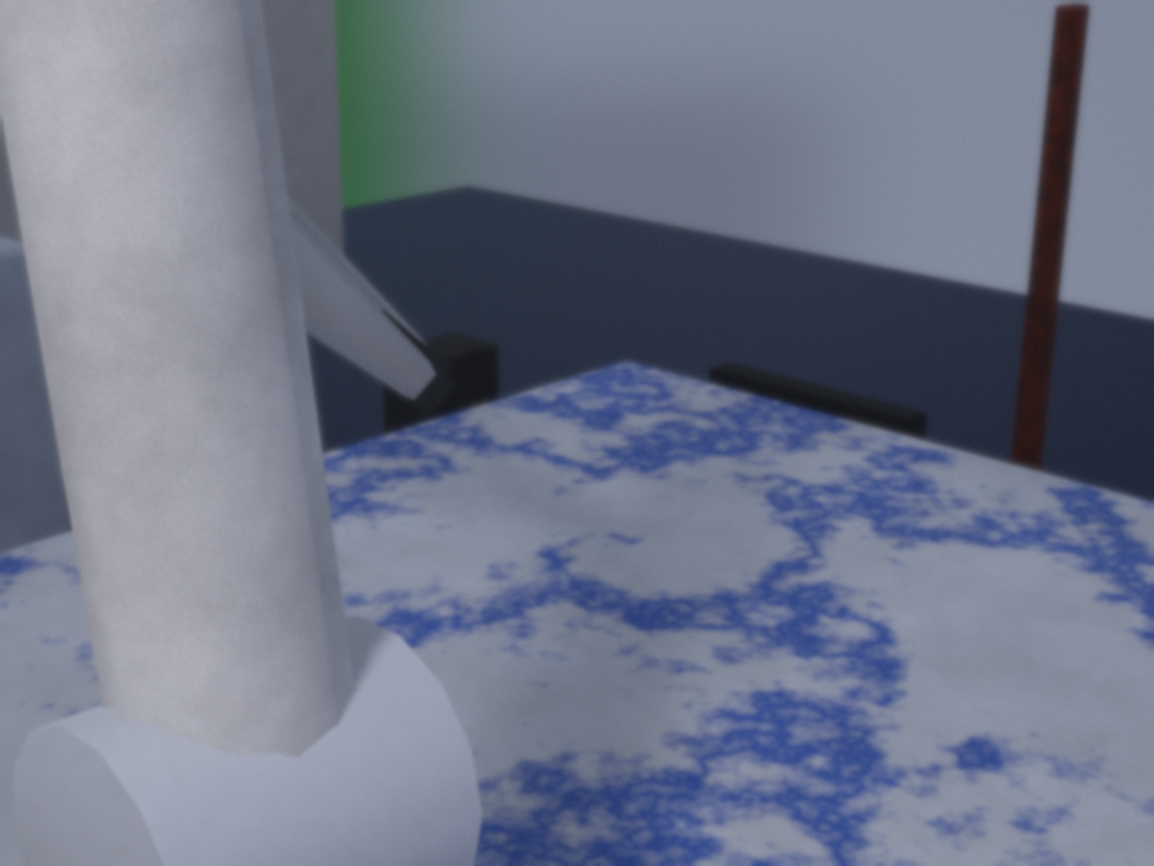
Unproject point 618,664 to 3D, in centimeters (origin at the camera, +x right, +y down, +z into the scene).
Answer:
(2.1, 11.5, 83.8)

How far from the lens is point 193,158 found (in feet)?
1.272

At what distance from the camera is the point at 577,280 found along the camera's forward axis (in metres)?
5.095

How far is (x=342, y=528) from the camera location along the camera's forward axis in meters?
1.002

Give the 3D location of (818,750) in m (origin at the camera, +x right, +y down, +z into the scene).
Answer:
(0.109, 0.143, 0.760)

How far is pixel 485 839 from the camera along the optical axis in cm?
68.9

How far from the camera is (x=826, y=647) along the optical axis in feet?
2.817

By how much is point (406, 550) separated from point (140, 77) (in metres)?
0.610

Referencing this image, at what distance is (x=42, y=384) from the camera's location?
1249mm

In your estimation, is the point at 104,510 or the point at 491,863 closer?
the point at 104,510

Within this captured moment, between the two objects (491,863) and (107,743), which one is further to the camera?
(491,863)

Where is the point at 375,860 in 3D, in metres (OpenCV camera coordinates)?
(-0.051, 0.109, 0.431)

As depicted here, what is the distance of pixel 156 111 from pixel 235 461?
0.274 feet

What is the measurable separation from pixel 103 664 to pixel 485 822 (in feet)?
1.009

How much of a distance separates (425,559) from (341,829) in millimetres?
538

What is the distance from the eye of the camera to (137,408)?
1.298ft

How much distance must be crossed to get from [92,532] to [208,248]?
0.076 metres

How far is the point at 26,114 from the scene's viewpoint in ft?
1.267

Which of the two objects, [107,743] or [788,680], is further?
[788,680]

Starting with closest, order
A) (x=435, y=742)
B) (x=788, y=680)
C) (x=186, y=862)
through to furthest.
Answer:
(x=186, y=862)
(x=435, y=742)
(x=788, y=680)

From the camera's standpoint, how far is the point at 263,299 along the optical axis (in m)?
0.405

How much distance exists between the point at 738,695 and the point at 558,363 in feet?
11.409

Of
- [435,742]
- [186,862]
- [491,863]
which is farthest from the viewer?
[491,863]
